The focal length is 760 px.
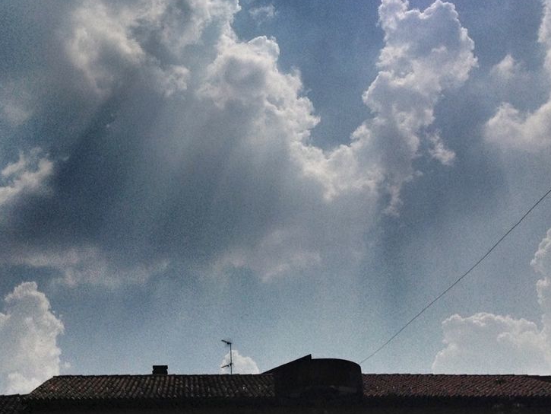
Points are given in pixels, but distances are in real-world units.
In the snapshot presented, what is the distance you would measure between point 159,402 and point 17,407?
4.18 metres

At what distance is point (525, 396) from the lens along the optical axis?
20.4 m

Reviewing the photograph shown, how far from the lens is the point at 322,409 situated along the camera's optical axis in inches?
486

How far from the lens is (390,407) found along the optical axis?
20303 mm

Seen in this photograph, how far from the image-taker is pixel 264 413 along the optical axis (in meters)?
19.9

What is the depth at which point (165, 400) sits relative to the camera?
19.4 metres

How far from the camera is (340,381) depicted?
12.3 meters

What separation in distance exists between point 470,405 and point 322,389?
953 centimetres

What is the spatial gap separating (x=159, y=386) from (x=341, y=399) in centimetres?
497

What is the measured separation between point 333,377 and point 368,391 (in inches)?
332

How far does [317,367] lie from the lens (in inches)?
490

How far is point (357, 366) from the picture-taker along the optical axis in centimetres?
1248

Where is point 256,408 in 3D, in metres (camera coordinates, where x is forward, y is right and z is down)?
(19.89, -0.52, 5.24)

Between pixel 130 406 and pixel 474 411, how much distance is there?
29.6 ft

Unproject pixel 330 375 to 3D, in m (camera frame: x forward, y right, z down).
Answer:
(12.39, 0.86, 2.72)

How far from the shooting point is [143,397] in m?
19.3

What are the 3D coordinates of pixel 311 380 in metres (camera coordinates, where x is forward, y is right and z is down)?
(12.39, 0.57, 2.80)
